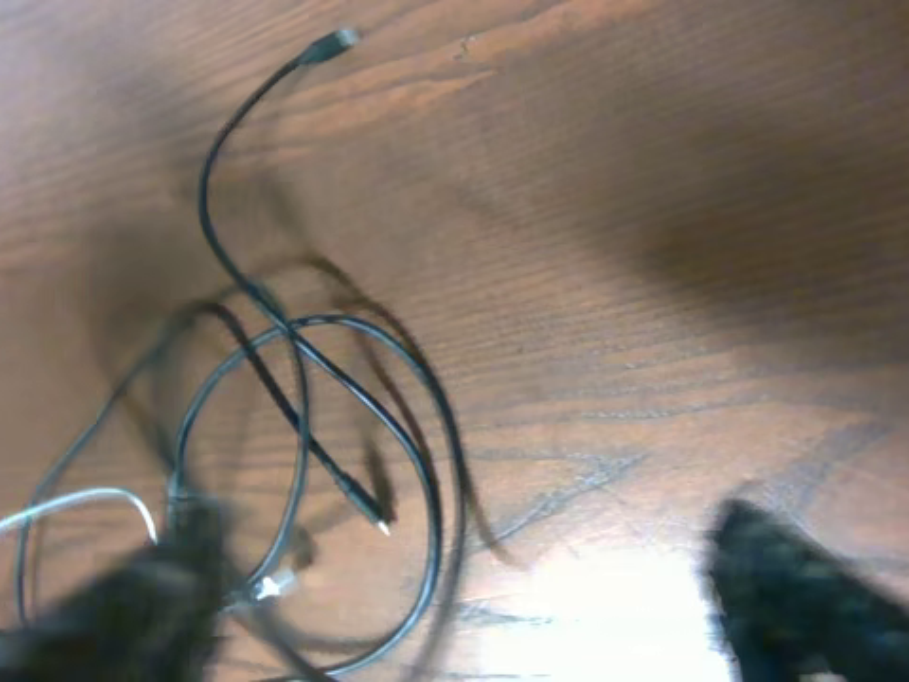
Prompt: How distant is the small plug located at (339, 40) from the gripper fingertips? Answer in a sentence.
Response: The gap between the jaw tips and the small plug located at (339, 40) is about 30.9 centimeters.

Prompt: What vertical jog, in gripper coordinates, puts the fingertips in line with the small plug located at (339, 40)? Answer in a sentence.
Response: The gripper's vertical error to the small plug located at (339, 40), expressed in its own frame, is 8.0 centimeters up.

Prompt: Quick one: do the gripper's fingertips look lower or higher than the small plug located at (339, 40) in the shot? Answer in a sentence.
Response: In the shot, the gripper's fingertips appear lower than the small plug located at (339, 40).

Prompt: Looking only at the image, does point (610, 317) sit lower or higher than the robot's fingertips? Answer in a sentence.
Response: In the image, point (610, 317) appears higher than the robot's fingertips.

